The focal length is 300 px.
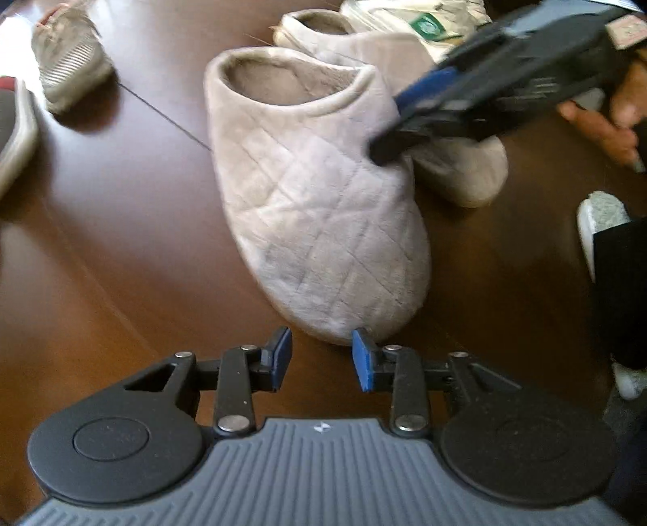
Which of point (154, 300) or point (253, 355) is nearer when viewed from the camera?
point (253, 355)

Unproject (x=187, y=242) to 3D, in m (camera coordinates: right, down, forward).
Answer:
(-0.104, -0.020, 0.209)

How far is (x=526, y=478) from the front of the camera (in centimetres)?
3.7

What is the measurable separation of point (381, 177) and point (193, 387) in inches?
5.34

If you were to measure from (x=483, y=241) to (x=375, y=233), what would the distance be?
0.136 meters

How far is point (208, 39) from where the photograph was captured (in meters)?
0.264

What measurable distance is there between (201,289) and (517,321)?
264 mm

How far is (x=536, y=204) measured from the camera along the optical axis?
0.259 m

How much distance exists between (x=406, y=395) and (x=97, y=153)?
0.321 metres

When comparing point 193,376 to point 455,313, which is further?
point 455,313

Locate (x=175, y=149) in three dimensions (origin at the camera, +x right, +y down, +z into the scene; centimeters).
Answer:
(-13.1, -10.4, 22.4)

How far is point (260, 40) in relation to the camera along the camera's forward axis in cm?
26.9

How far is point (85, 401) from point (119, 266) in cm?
17.9

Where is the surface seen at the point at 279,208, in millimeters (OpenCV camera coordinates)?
(-26, -33, 162)

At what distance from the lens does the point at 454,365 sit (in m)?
0.089

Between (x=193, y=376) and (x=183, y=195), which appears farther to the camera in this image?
(x=183, y=195)

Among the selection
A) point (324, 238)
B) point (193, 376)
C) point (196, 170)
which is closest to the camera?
point (193, 376)

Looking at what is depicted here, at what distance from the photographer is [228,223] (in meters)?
0.216

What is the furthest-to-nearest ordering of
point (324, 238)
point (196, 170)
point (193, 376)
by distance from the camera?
point (196, 170), point (324, 238), point (193, 376)

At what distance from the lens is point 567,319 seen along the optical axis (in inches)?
9.30

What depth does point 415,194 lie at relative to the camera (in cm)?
23.7

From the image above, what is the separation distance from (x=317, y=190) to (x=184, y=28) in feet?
1.141

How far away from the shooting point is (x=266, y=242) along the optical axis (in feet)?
0.541
